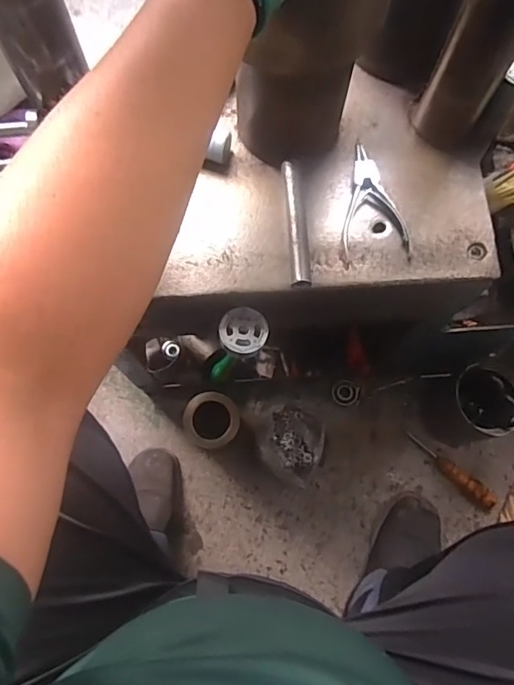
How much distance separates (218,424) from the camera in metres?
0.777

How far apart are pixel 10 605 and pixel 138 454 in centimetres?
67.5

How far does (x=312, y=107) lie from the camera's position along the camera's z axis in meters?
0.514

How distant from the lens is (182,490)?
0.868 m

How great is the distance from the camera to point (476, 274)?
521 mm

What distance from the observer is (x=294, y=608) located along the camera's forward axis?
0.385 meters

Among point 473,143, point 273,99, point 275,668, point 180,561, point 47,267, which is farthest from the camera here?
point 180,561

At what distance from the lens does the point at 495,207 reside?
625mm

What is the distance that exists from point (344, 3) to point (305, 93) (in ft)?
0.489

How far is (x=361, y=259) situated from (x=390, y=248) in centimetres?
3.4

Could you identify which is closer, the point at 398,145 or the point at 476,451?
the point at 398,145

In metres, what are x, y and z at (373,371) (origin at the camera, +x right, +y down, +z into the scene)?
(0.210, 0.054, 0.909)

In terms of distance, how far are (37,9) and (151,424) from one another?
2.139ft

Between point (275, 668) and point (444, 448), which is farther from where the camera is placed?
point (444, 448)

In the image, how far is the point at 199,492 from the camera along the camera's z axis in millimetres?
872

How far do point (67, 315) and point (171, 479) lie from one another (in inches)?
26.55

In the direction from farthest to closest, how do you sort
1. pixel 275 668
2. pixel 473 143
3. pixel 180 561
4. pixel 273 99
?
1. pixel 180 561
2. pixel 473 143
3. pixel 273 99
4. pixel 275 668

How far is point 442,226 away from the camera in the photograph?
1.761ft

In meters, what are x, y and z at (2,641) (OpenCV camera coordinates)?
(-0.105, 0.123, 0.200)

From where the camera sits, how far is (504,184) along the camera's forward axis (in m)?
0.615

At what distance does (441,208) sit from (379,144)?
100 mm

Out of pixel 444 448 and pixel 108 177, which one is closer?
pixel 108 177

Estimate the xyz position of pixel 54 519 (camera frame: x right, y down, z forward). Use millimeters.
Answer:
(-100, 88, 243)
